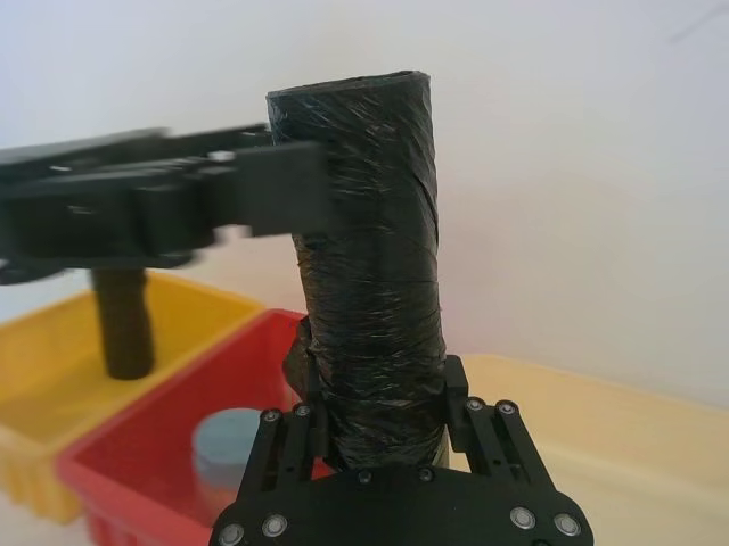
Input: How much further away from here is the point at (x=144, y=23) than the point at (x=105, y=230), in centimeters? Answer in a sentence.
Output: The point at (x=144, y=23) is 42.7 cm farther back.
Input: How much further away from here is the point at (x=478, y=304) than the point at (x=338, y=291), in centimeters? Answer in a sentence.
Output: The point at (x=478, y=304) is 32.5 cm farther back.
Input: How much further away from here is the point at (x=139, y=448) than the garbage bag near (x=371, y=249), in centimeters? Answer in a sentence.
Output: The point at (x=139, y=448) is 17.1 cm farther back.
